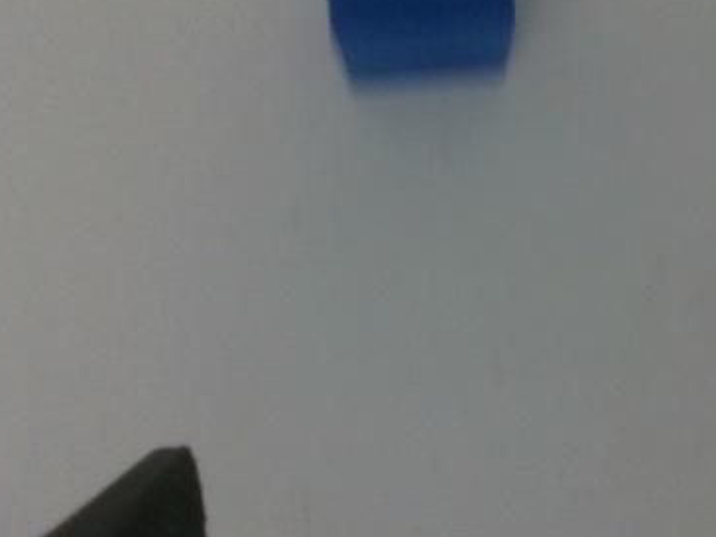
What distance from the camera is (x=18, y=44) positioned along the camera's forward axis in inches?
12.24

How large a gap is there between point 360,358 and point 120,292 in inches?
3.17

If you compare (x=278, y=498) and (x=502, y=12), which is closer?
(x=502, y=12)

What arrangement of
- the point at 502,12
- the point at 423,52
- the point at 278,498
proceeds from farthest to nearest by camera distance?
the point at 278,498
the point at 423,52
the point at 502,12

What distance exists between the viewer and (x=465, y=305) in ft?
0.94

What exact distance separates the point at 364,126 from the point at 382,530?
13.1 cm

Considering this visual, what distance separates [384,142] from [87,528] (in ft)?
0.69

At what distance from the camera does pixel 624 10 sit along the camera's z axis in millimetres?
287

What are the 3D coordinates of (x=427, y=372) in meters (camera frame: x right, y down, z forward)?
(0.022, 0.034, 0.285)

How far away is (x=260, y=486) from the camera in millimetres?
289

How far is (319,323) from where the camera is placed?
291mm

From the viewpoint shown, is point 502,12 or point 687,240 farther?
point 687,240

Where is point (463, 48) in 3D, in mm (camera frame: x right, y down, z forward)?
(31, -66, 265)

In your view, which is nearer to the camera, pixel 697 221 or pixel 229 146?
pixel 697 221

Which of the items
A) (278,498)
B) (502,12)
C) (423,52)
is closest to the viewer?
(502,12)

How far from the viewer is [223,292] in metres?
0.29

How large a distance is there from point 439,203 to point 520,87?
0.05 m

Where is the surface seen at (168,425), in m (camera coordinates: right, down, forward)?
(-0.060, 0.050, 0.294)

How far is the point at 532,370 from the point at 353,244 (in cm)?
7.1

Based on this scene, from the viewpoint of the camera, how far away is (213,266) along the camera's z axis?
0.30 metres

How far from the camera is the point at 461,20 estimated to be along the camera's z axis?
244mm

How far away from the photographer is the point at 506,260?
0.936ft

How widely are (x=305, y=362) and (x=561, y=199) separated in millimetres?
98
